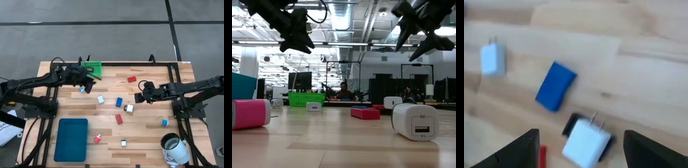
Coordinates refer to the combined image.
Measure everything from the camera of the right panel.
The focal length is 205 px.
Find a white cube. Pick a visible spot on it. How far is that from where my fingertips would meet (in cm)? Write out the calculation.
Where the fingertips would meet: pixel (582, 137), depth ≈ 10.9 cm
White cube: pixel (586, 143), depth ≈ 22.7 cm
Ahead = object depth − fingertip depth = 22.7 − 10.9 = 11.8 cm
Right of the fingertips ≈ 1.5 cm
Down from the fingertips ≈ 2.6 cm
Straight-line distance = √(ahead² + right² + down²) = √(11.8² + 1.5² + 2.6²) = 12.2 cm
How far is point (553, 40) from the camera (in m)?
0.30
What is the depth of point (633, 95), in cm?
24.5
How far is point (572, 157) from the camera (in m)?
0.23
